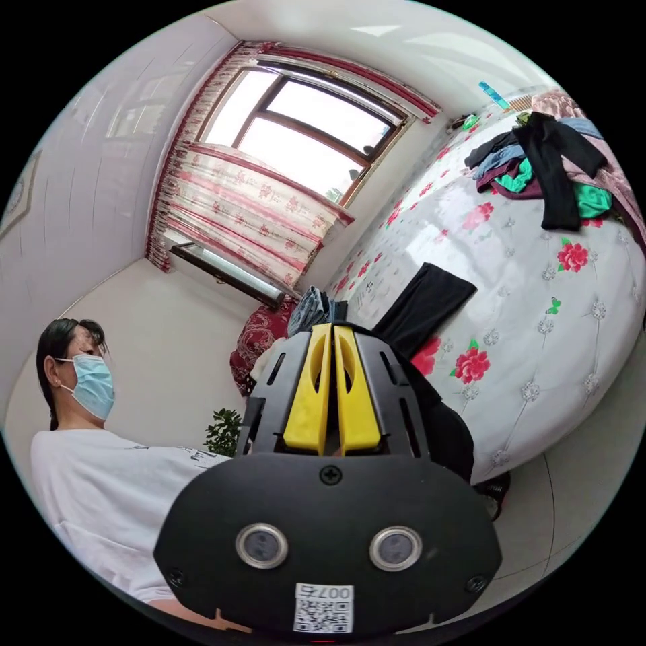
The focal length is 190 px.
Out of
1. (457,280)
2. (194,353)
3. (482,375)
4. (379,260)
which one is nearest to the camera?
(482,375)

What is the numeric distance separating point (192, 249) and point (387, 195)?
9.579ft

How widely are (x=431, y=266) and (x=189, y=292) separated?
133.10 inches

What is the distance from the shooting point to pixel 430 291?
0.717 meters

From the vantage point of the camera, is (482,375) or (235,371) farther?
(235,371)

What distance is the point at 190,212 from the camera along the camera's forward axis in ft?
7.114

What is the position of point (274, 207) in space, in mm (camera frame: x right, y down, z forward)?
(-653, -1619, 2177)

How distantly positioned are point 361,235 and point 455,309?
2.144 metres

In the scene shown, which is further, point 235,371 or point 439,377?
point 235,371

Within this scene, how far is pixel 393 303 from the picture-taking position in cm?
96.1

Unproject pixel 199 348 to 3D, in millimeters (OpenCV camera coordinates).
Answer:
(-1715, 273, 2265)

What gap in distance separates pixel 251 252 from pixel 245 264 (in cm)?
18.9

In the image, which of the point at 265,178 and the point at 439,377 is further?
the point at 265,178

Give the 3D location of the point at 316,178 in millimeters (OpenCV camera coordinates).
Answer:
(-94, -2041, 2094)

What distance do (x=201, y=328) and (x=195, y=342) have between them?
10.57 inches

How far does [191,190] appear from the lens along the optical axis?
6.464 ft

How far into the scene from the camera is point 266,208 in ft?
7.171

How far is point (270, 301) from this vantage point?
253.7cm

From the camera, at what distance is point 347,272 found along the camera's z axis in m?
2.233

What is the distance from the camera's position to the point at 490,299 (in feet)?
1.383

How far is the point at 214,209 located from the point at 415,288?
290.5cm

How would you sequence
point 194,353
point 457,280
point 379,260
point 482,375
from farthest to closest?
point 194,353 → point 379,260 → point 457,280 → point 482,375

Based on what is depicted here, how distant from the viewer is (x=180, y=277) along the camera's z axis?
2.746m
